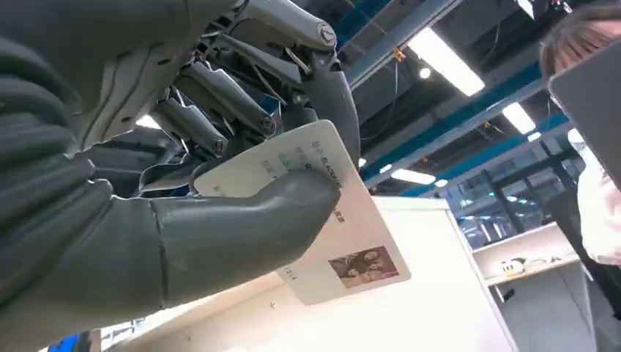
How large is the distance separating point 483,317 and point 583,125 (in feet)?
0.800

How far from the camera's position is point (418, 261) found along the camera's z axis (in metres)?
0.313

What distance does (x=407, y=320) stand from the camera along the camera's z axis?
0.264 meters

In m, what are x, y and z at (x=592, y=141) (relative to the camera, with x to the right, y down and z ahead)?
(0.156, -0.021, 0.175)

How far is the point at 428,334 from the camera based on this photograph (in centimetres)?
27.2

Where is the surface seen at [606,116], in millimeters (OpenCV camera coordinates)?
(160, -33, 170)

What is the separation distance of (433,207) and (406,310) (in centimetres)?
15.5

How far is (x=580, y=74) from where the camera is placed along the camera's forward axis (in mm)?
175

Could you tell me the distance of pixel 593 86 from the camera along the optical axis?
172mm

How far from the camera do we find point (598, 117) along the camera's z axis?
17.2cm

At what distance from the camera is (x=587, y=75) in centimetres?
17.3

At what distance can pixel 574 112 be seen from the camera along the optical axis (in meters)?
0.179

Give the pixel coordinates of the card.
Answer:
[344,228]
